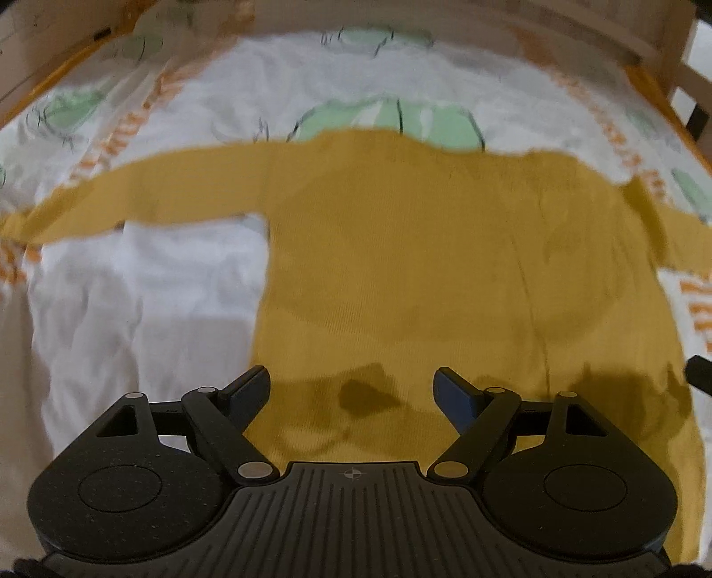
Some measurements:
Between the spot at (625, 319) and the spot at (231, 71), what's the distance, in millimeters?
It comes to 645 mm.

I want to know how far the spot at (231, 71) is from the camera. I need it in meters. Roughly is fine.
Its depth is about 0.45 m.

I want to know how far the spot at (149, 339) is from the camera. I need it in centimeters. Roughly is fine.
The depth is 20 cm.

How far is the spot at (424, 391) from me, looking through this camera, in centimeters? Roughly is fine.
I'd say 18 cm.

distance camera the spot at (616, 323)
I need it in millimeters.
196 mm.

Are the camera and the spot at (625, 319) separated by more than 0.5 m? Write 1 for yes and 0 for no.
0

